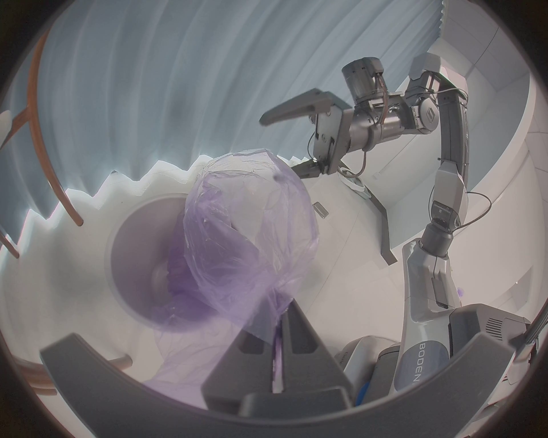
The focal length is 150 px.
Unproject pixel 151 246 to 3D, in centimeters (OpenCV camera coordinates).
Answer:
(-30.3, 6.7, 29.8)

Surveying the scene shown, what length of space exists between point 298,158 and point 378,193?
1.393m

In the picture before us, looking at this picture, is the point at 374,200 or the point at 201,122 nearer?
the point at 201,122

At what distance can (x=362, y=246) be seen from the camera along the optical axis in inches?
38.70

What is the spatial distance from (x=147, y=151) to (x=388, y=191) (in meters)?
2.452

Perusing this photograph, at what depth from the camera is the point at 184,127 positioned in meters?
0.499

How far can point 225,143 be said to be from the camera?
2.421 ft

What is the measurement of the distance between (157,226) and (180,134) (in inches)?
18.48

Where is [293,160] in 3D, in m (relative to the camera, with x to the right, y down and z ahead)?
(0.177, -0.530, 1.267)

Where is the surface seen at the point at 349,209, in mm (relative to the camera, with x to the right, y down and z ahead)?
(690, -89, 1259)

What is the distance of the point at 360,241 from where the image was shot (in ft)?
3.326

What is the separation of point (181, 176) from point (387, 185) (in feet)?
7.513

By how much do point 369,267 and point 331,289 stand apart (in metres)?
0.435

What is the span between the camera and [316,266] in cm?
70.3

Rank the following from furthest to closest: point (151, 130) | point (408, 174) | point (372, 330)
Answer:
point (408, 174) → point (372, 330) → point (151, 130)

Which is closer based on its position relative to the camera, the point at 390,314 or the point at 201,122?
the point at 201,122

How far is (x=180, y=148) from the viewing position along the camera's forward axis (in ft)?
1.873

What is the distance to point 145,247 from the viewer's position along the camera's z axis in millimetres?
277

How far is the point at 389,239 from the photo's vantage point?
3.623ft

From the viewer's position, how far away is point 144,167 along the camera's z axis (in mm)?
480

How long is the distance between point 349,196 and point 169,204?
156.7 cm

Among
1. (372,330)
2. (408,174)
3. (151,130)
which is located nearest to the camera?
(151,130)

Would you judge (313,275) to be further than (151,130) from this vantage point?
Yes
